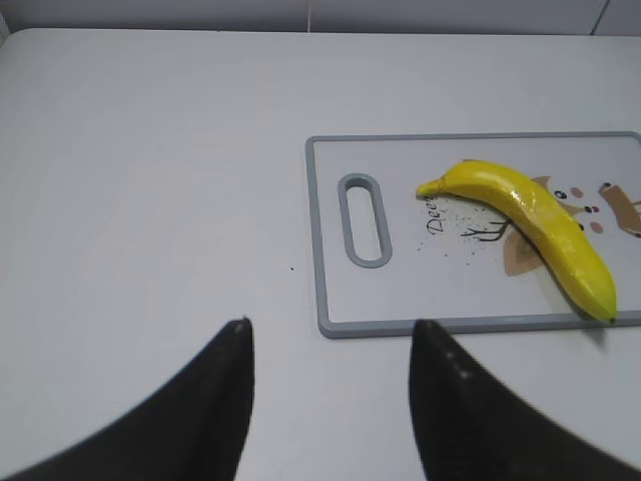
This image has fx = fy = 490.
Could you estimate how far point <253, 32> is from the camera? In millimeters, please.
646 millimeters
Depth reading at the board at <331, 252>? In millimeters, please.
418 millimeters
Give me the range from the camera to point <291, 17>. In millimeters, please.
644 millimeters
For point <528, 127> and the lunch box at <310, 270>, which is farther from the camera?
Can't see any lunch box
